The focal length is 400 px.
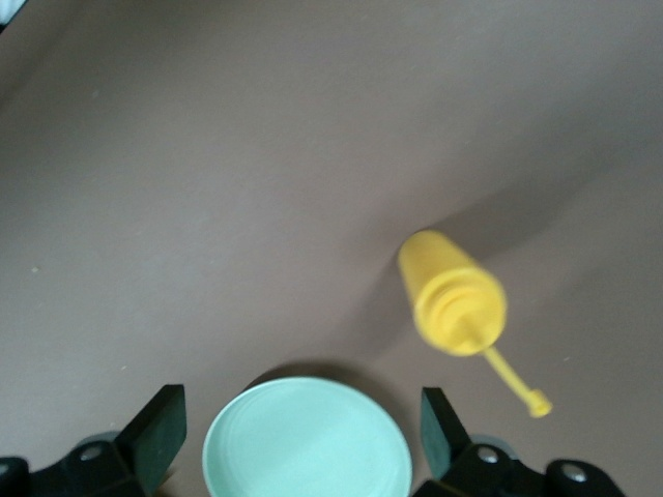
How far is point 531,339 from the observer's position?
1.183 feet

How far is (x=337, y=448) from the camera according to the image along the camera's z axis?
0.39m

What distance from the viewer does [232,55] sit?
0.33 metres

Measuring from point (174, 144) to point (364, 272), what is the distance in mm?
200

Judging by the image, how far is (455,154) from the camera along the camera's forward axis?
1.087 feet

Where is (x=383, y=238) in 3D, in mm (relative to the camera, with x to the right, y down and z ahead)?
(43, -10, 351)

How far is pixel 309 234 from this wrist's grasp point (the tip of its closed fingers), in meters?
0.20

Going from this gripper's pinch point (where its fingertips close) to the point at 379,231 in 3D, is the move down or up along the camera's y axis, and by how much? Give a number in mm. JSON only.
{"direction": "up", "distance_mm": 76}

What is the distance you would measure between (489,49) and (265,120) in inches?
7.38

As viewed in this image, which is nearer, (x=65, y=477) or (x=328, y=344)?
(x=65, y=477)

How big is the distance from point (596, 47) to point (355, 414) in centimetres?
36.9

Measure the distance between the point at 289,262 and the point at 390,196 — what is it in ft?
0.35

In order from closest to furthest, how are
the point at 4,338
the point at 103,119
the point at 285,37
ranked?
the point at 285,37
the point at 103,119
the point at 4,338

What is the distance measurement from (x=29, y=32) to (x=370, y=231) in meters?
0.33

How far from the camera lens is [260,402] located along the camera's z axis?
0.38m

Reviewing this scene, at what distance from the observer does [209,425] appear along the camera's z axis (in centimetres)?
40.5

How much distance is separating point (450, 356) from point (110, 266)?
0.33 metres

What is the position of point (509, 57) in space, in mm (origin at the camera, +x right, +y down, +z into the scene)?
(138, -151, 312)

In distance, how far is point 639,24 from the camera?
30.1cm

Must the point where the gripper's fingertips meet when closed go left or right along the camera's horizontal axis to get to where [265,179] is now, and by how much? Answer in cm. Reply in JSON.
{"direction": "left", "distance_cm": 4.8}

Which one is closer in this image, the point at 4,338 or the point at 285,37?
the point at 285,37

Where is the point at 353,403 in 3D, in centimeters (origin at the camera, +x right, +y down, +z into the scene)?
(1.8, 14.3, 37.4)

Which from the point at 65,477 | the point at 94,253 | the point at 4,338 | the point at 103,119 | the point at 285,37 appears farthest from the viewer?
the point at 4,338

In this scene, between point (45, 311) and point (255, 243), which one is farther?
point (45, 311)

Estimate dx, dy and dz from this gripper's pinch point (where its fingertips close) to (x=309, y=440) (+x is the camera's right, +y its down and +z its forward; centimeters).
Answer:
(-1.4, 12.9, 23.1)

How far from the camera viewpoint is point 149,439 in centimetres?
12.0

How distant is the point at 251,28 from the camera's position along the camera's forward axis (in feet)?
1.06
